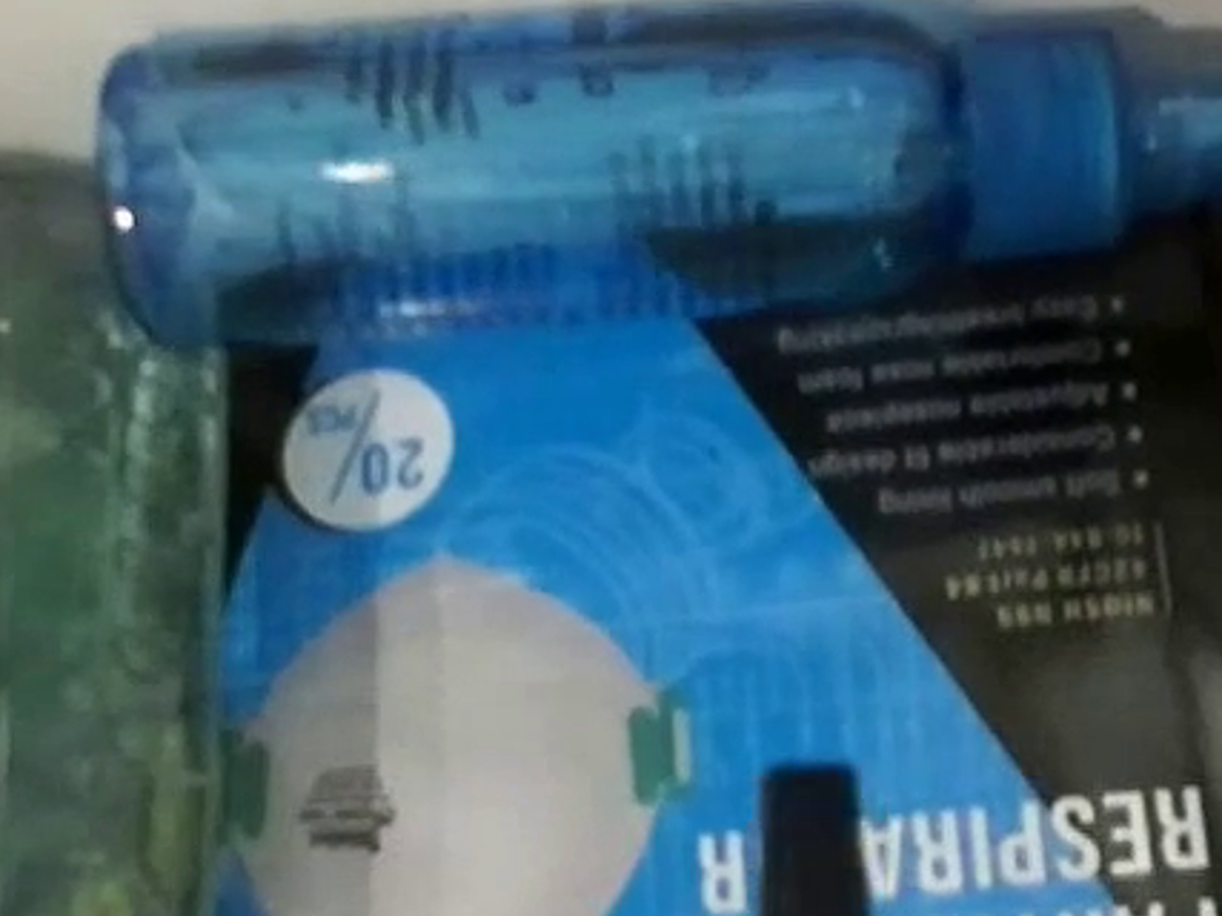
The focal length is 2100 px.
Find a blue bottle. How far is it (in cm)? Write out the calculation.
Location: (754, 150)
Opposite edges: (699, 4), (716, 313)
Size in pixels = √((716 − 699)² + (313 − 4)²) = 309 px
True size ≈ 3.1 cm
Distance = focal length × true size ÷ size in pixels = 2100 × 3.1 ÷ 309 = 21.1 cm
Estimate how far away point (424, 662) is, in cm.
24.5
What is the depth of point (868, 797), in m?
0.233
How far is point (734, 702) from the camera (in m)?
0.238
